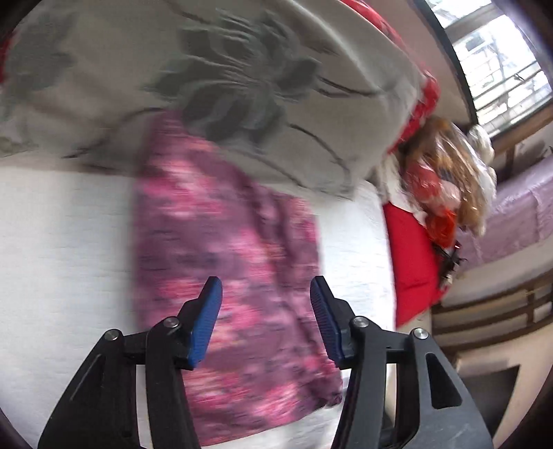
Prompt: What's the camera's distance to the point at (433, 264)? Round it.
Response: About 64 centimetres from the camera.

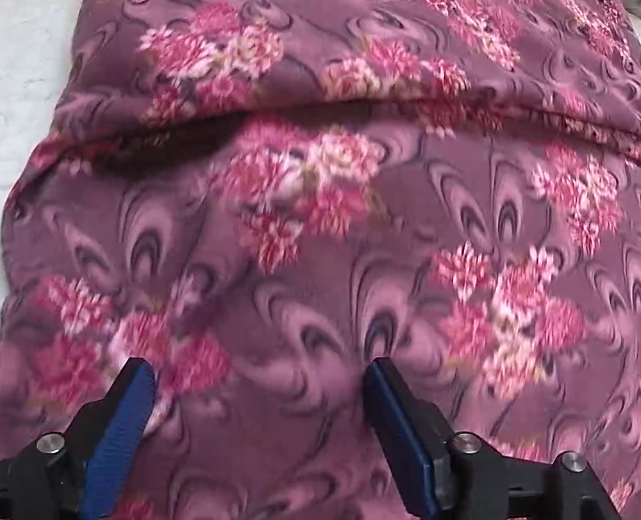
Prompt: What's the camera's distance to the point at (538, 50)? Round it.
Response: About 17 centimetres from the camera.

